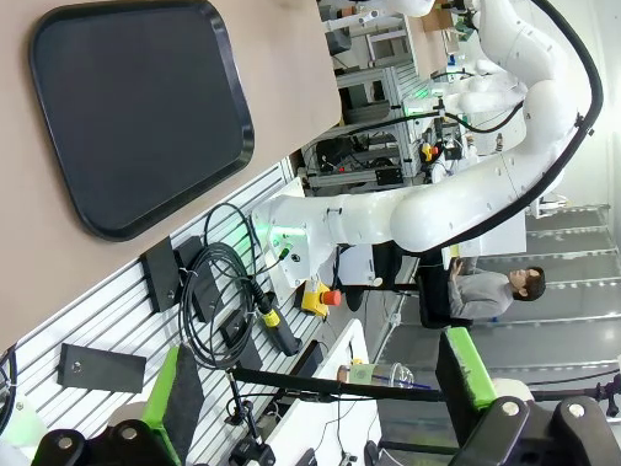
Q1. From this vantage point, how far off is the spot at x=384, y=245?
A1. ~2.34 m

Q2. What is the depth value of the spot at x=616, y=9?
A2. ~3.47 m

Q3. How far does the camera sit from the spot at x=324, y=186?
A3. ~2.73 m

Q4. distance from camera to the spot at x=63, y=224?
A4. ~0.40 m

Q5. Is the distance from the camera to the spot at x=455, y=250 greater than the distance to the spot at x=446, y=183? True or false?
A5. True

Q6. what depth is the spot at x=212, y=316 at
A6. ~0.80 m

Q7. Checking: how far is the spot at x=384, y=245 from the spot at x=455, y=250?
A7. ~0.40 m

